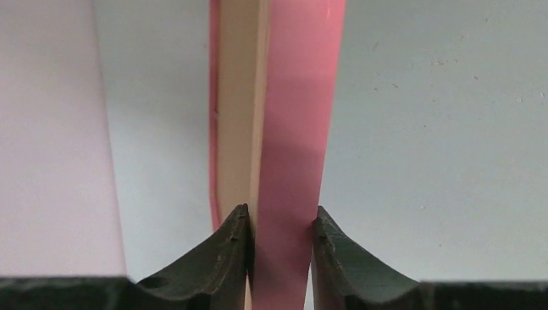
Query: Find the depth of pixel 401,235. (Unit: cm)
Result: ~33.9 cm
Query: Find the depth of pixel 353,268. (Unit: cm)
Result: ~8.0 cm
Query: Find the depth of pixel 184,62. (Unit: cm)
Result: ~46.4 cm
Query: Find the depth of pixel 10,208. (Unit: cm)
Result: ~55.3 cm
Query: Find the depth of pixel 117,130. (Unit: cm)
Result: ~61.9 cm
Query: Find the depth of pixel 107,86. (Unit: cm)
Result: ~59.8 cm
